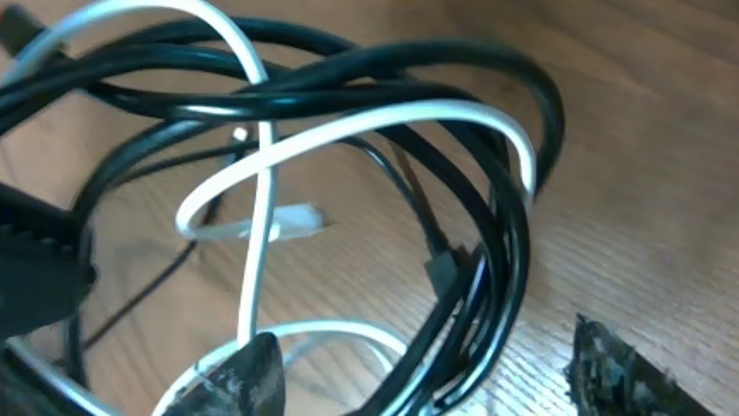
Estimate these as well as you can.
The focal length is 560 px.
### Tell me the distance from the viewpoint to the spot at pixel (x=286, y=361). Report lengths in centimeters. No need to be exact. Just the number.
29

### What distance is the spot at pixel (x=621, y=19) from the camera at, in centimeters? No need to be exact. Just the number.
21

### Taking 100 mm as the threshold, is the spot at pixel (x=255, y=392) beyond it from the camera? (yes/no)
no

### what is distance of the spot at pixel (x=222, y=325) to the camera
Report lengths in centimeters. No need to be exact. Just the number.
33

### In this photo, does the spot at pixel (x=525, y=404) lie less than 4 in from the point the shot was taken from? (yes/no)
no

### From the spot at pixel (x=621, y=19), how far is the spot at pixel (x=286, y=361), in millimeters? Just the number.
224

